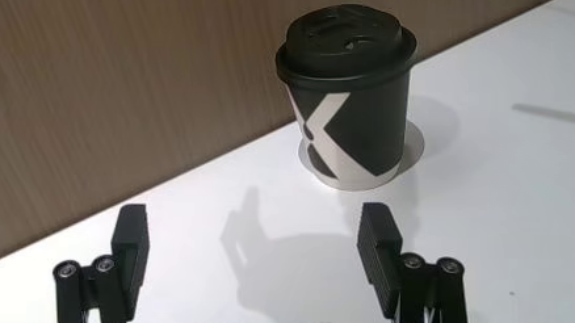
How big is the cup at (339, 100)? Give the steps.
True size ≈ 12.2 cm
Opposite edges: (329, 184), (352, 4)
Apparent size = √((352 − 329)² + (184 − 4)²) = 181 px
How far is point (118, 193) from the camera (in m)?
0.400
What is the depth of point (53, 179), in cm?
36.9
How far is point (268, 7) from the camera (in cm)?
39.8
